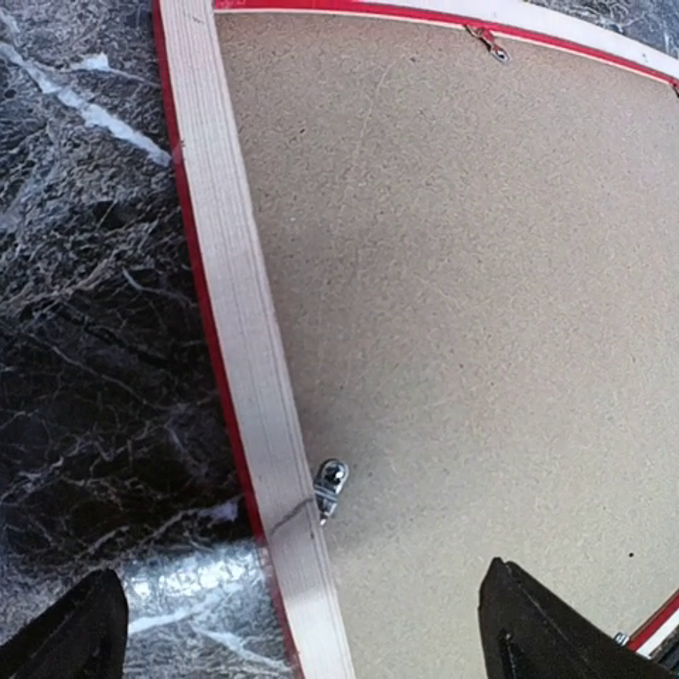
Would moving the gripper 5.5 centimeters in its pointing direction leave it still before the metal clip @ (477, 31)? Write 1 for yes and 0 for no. 1
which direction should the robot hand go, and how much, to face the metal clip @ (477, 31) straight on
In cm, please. 6.9 centimeters to the right and 13.5 centimeters up
